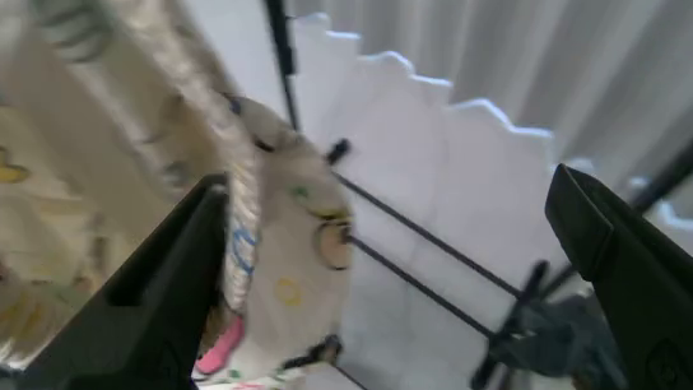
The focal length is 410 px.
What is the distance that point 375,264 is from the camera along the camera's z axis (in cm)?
116.6

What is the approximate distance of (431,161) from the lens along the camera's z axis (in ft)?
4.404

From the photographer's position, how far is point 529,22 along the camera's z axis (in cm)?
112.0

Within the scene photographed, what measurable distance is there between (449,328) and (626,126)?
29.50 inches

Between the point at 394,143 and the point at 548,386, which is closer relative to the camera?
the point at 548,386

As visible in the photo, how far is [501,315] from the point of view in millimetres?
1075

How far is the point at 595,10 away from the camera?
97.5 centimetres

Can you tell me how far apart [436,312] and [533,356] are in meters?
0.497

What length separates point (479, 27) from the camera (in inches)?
47.69

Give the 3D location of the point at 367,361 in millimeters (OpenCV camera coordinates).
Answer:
(54, 419, 1036)

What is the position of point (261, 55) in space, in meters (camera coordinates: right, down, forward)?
(-0.330, -0.548, 1.620)

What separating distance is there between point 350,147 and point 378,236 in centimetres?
34.0

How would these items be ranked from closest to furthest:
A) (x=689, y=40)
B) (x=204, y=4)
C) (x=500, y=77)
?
(x=689, y=40), (x=500, y=77), (x=204, y=4)

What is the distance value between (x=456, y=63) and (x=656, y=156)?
2.121 ft

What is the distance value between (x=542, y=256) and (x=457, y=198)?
0.295 metres

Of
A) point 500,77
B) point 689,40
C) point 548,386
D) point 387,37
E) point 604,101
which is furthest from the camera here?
point 387,37

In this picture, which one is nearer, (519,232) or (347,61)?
(519,232)

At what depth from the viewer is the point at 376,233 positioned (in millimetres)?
1215

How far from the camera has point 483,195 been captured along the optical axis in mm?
1269

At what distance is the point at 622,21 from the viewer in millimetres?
942

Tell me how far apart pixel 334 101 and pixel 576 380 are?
1.167 metres

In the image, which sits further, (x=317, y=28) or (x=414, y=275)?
(x=317, y=28)

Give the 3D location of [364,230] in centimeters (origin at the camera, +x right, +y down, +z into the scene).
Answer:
(5.7, 10.4, 122.2)
